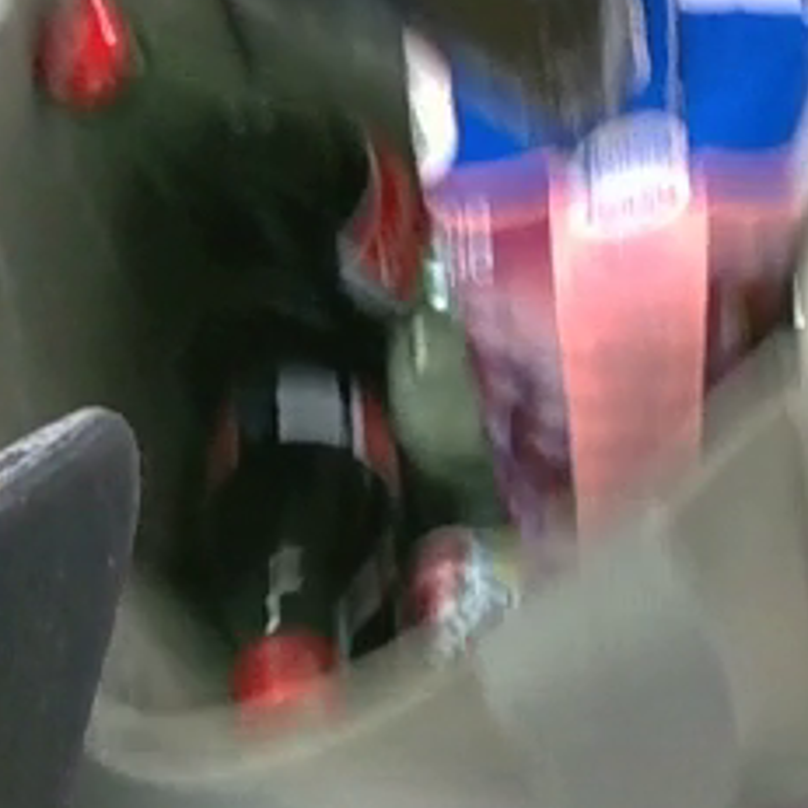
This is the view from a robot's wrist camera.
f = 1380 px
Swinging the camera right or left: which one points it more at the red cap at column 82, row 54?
left
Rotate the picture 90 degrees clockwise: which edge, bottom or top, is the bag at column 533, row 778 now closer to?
bottom
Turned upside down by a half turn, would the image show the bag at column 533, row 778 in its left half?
yes
